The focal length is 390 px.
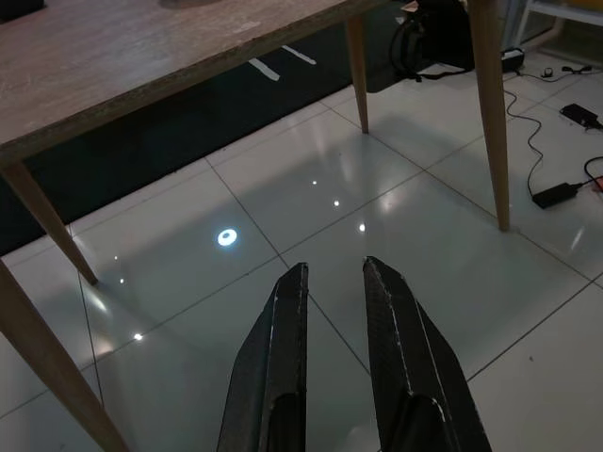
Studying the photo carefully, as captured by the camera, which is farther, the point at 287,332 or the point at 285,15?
the point at 285,15

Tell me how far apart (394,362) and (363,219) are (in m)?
1.096

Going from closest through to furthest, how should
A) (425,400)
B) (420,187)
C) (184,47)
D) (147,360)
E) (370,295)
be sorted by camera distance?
(425,400), (370,295), (184,47), (147,360), (420,187)

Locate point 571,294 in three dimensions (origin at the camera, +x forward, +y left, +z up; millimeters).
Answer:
(909, -625, -160)

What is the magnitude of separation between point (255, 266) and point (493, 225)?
0.678 metres

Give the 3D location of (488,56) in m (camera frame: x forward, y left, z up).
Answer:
(0.746, -0.353, 0.331)

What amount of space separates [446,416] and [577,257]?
3.700 feet

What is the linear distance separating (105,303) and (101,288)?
6.2 cm

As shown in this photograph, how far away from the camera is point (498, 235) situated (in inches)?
41.43

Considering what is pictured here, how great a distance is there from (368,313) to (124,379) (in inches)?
39.37

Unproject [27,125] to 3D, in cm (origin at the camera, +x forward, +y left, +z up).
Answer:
(36.2, 26.6, 9.6)

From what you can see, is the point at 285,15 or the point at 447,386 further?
the point at 285,15

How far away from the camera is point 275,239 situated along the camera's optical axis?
1.154m

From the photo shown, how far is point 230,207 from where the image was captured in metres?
1.278

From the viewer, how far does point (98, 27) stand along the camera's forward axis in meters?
0.537

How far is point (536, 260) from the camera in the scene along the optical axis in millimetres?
984

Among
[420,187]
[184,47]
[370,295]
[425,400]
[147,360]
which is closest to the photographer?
[425,400]

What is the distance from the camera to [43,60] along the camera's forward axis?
48.6cm

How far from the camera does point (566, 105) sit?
1369mm

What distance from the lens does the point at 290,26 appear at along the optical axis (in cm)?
40.7

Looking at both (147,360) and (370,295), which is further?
(147,360)

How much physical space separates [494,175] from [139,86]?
2.757 ft

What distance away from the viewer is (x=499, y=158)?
898 millimetres
